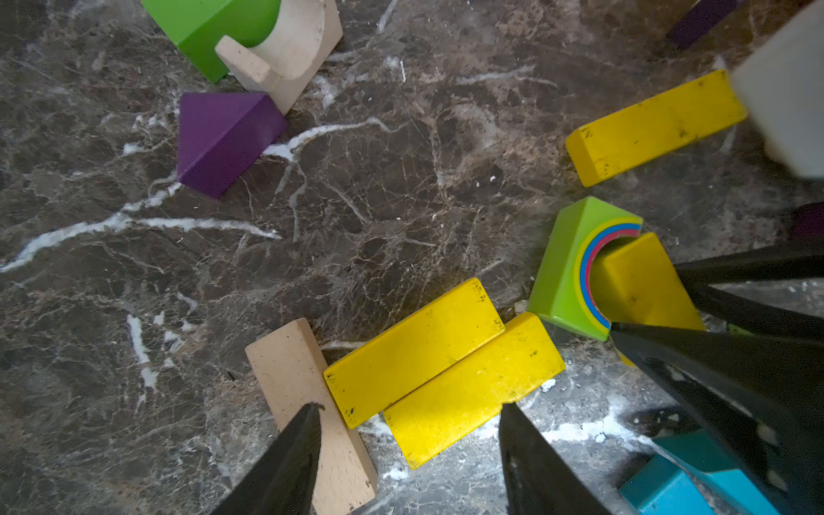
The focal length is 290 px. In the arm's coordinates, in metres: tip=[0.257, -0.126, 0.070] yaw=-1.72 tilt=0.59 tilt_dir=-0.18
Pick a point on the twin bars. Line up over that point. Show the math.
Twin bars: pixel (415, 353)
Spot straight below the gripper: (407, 378)
Offset right in the picture ≈ 0.004 m
Offset up in the picture ≈ 0.011 m
Picture right, in the arm's axes = (cos(yaw), sin(yaw)) = (cos(-1.72), sin(-1.72)) = (-0.149, -0.989)
Picture up, in the arm's axes = (-sin(yaw), cos(yaw)) = (0.989, -0.149)
Move = offset right × picture right + offset up × picture up = 0.004 × (-0.149, -0.989) + 0.011 × (0.989, -0.149) = (0.010, -0.006) m
New position = tip + move = (0.257, -0.126) + (0.010, -0.006) = (0.267, -0.132) m
Length of the move = √(0.010² + (-0.006)²) = 0.012 m
Lined up to begin with (within 0.02 m)? 0.012 < 0.02, so yes
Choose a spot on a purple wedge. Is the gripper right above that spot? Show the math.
Purple wedge: pixel (223, 143)
Spot straight below the gripper: (407, 378)
Offset right in the picture ≈ -0.089 m
Offset up in the picture ≈ 0.107 m
Picture right, in the arm's axes = (cos(yaw), sin(yaw)) = (cos(-1.72), sin(-1.72)) = (-0.149, -0.989)
Picture up, in the arm's axes = (-sin(yaw), cos(yaw)) = (0.989, -0.149)
Move = offset right × picture right + offset up × picture up = -0.089 × (-0.149, -0.989) + 0.107 × (0.989, -0.149) = (0.119, 0.072) m
New position = tip + move = (0.257, -0.126) + (0.119, 0.072) = (0.376, -0.054) m
Length of the move = √(0.119² + 0.072²) = 0.139 m
Lined up (within 0.02 m)? 0.139 ≥ 0.02, so no
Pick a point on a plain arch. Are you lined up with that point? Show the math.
Plain arch: pixel (286, 48)
Spot straight below the gripper: (407, 378)
Offset right in the picture ≈ -0.066 m
Offset up in the picture ≈ 0.166 m
Picture right, in the arm's axes = (cos(yaw), sin(yaw)) = (cos(-1.72), sin(-1.72)) = (-0.149, -0.989)
Picture up, in the arm's axes = (-sin(yaw), cos(yaw)) = (0.989, -0.149)
Move = offset right × picture right + offset up × picture up = -0.066 × (-0.149, -0.989) + 0.166 × (0.989, -0.149) = (0.174, 0.041) m
New position = tip + move = (0.257, -0.126) + (0.174, 0.041) = (0.431, -0.085) m
Length of the move = √(0.174² + 0.041²) = 0.179 m
Lined up (within 0.02 m)? 0.179 ≥ 0.02, so no
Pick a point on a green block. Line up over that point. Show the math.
Green block: pixel (209, 31)
Spot straight below the gripper: (407, 378)
Offset right in the picture ≈ -0.099 m
Offset up in the picture ≈ 0.162 m
Picture right, in the arm's axes = (cos(yaw), sin(yaw)) = (cos(-1.72), sin(-1.72)) = (-0.149, -0.989)
Picture up, in the arm's axes = (-sin(yaw), cos(yaw)) = (0.989, -0.149)
Move = offset right × picture right + offset up × picture up = -0.099 × (-0.149, -0.989) + 0.162 × (0.989, -0.149) = (0.175, 0.074) m
New position = tip + move = (0.257, -0.126) + (0.175, 0.074) = (0.432, -0.052) m
Length of the move = √(0.175² + 0.074²) = 0.190 m
Lined up to begin with (within 0.02 m)? 0.190 ≥ 0.02, so no
